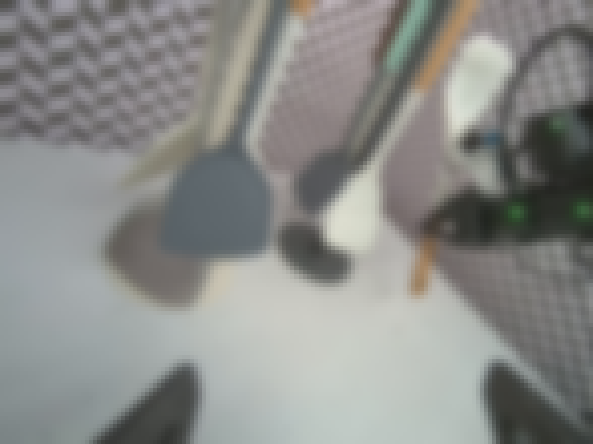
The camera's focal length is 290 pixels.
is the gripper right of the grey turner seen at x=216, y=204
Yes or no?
Yes
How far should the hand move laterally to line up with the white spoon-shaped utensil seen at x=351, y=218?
1.6 inches to the right
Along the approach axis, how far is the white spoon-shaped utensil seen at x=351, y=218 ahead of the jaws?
About 12.5 inches
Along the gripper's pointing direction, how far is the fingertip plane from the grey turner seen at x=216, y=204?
About 6.6 inches
